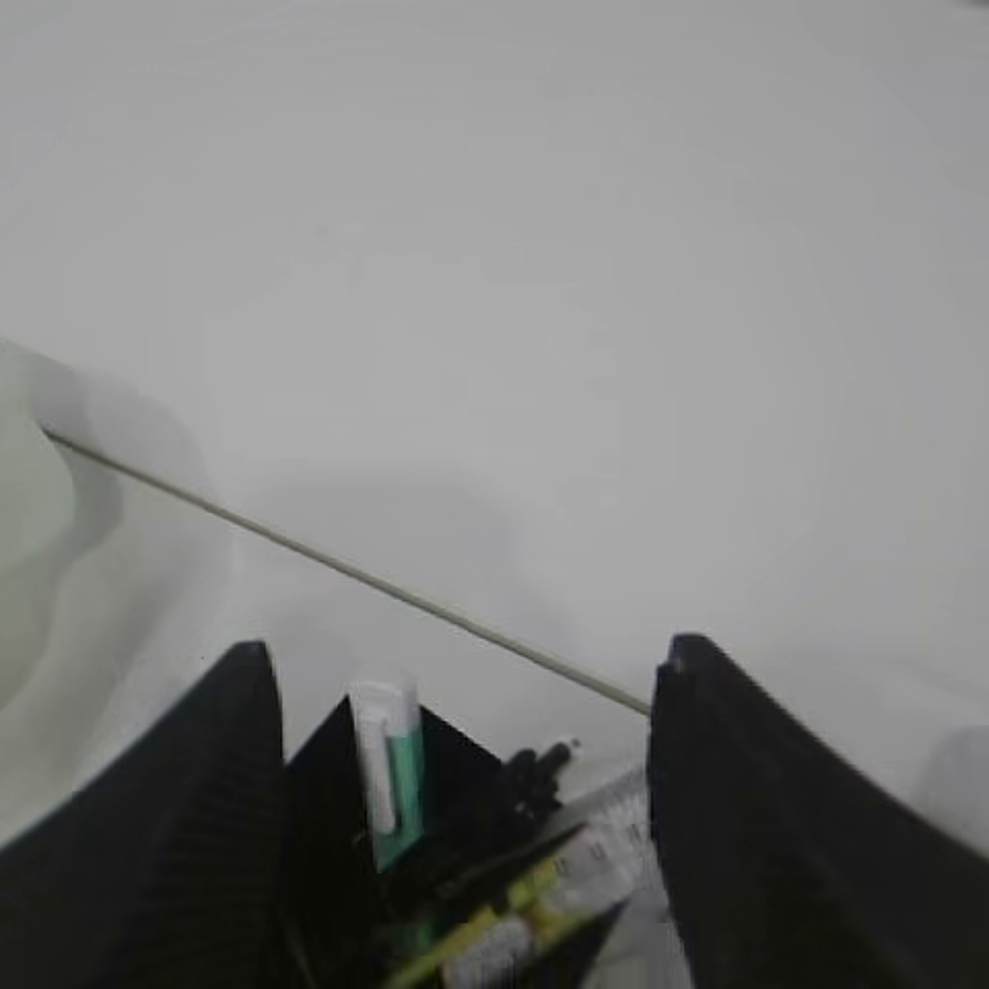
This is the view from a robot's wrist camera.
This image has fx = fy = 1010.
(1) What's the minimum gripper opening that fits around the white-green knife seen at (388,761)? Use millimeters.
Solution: 13 millimetres
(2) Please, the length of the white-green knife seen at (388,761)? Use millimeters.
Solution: 39 millimetres
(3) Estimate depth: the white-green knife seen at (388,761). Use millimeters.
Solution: 224 millimetres
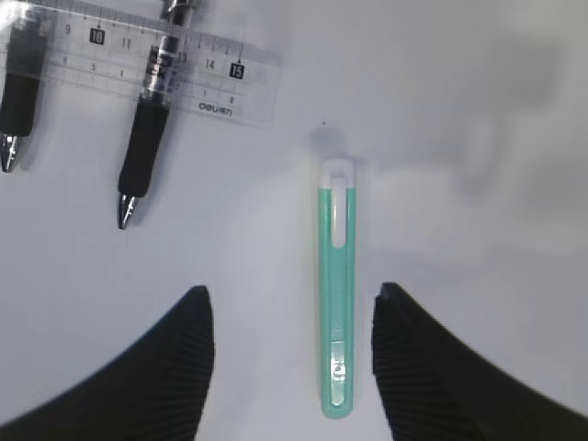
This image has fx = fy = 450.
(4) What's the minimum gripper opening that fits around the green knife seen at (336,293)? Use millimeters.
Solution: 15 millimetres
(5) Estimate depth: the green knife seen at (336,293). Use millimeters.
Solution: 196 millimetres
